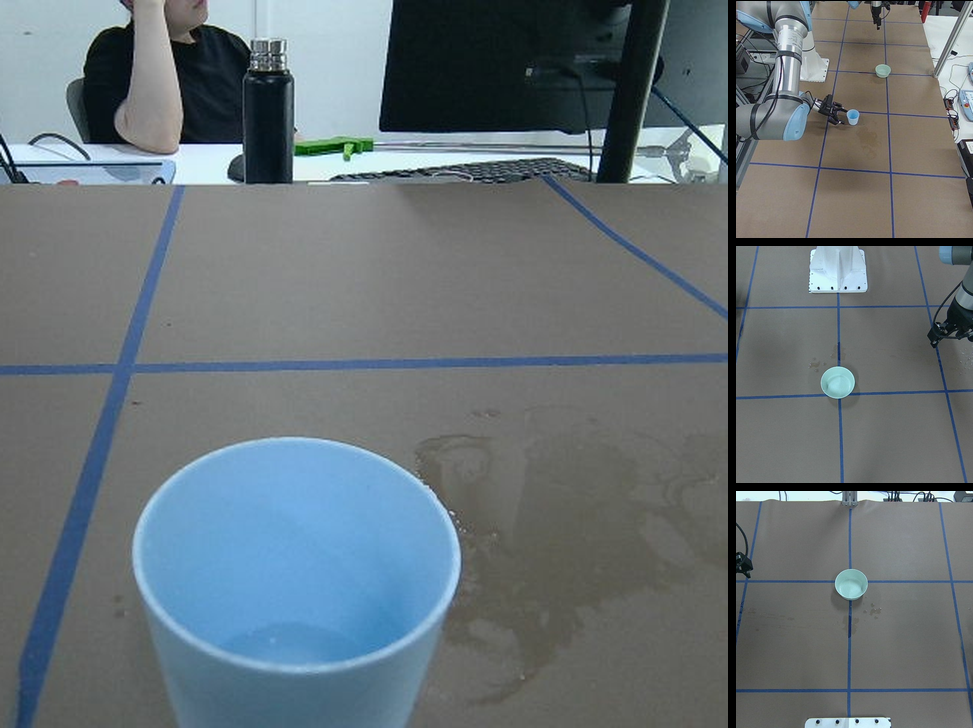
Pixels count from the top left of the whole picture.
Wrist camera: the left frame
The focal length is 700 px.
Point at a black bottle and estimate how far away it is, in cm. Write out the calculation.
Location: (267, 115)
Endpoints: (243, 111), (293, 111)
Span in pixels = 293 - 243 = 50 px
Real span ≈ 6.8 cm
Distance = focal length × real span / span in pixels = 700 × 6.8 / 50 = 95.2 cm
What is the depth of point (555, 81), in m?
0.849
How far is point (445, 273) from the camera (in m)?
0.540
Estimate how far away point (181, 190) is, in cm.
73.1
